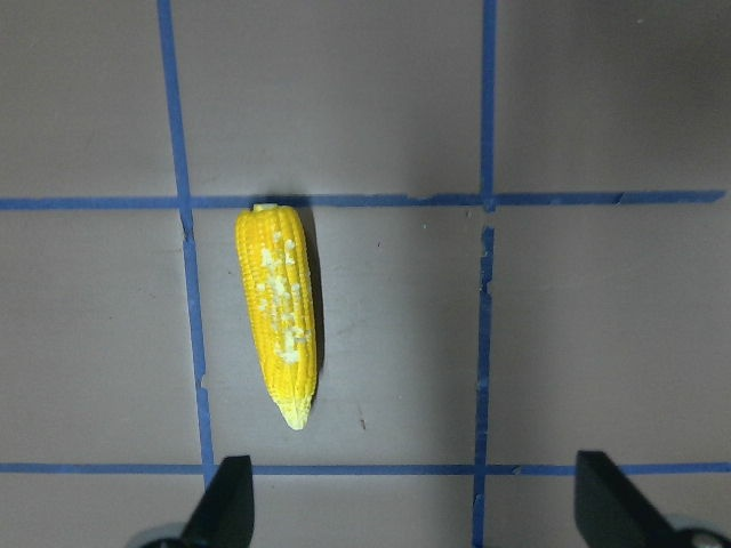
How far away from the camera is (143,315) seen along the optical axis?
16.86 inches

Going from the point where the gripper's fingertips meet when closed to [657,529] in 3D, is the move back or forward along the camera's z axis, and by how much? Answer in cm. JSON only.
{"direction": "back", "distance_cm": 5.1}

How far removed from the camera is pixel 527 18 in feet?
1.219

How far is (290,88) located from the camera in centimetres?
38.4

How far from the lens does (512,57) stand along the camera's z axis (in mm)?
378

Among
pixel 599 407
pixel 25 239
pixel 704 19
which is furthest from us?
pixel 599 407

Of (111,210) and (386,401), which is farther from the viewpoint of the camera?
(386,401)

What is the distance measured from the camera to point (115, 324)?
43.0 centimetres

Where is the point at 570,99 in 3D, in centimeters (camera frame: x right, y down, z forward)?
(14.6, -12.6, 38.5)

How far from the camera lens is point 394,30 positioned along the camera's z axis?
0.374 m

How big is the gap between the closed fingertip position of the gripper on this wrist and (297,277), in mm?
233

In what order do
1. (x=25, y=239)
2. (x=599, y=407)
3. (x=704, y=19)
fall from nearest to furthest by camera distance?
1. (x=704, y=19)
2. (x=25, y=239)
3. (x=599, y=407)

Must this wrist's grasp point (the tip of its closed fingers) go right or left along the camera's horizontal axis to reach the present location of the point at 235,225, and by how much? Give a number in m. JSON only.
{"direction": "left", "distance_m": 0.110}

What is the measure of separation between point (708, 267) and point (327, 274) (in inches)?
11.84

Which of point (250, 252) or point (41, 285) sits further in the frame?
point (41, 285)

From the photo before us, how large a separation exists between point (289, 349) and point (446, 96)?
0.218m

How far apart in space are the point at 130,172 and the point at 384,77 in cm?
20.3

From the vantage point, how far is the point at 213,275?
42.0 centimetres

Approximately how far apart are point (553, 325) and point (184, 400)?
31.3 centimetres

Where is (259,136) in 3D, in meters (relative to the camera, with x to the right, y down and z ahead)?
(-0.082, -0.102, 0.393)

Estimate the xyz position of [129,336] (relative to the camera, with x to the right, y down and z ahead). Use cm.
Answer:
(-19.7, 5.2, 43.3)

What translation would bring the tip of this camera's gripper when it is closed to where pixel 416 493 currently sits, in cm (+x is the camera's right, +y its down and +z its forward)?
(2.9, 13.7, 30.6)

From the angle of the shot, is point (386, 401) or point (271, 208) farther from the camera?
point (386, 401)

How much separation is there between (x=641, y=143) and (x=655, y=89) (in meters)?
0.038

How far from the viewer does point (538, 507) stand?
1.541 feet

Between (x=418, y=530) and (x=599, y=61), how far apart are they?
1.361 ft

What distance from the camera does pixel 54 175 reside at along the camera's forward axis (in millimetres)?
400
